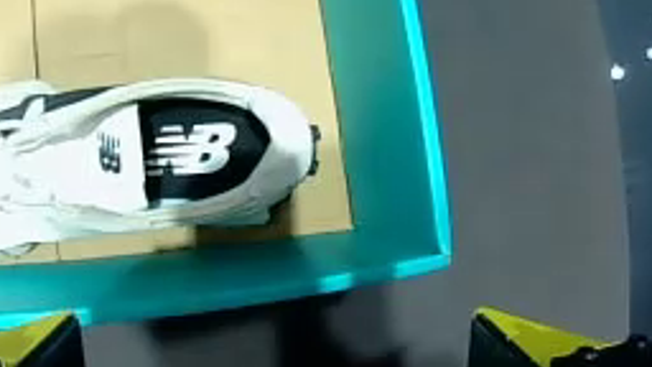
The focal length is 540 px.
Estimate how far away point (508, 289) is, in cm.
40.5
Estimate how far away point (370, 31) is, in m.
0.302
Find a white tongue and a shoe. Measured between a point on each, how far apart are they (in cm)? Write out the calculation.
White tongue: at (98, 166), depth ≈ 26.2 cm
Shoe: at (14, 166), depth ≈ 26.5 cm
Difference across the image ≈ 5.1 cm
Depth difference = 26.5 - 26.2 = 0.3 cm
Distance = √(difference across the image² + depth difference²) = √(5.1² + 0.3²) = 5.1 cm
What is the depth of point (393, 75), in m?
0.279
